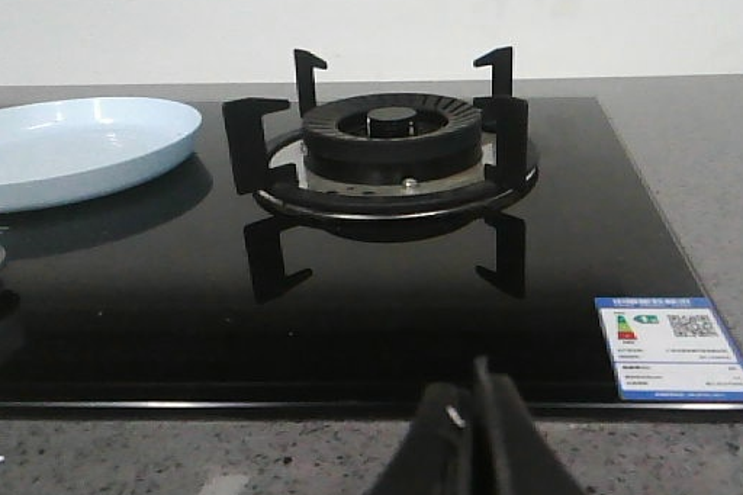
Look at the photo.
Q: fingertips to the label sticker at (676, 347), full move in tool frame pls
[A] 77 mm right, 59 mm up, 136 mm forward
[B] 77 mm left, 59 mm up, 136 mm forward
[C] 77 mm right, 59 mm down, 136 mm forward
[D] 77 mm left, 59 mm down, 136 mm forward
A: C
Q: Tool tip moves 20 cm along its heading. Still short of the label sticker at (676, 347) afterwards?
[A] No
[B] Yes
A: A
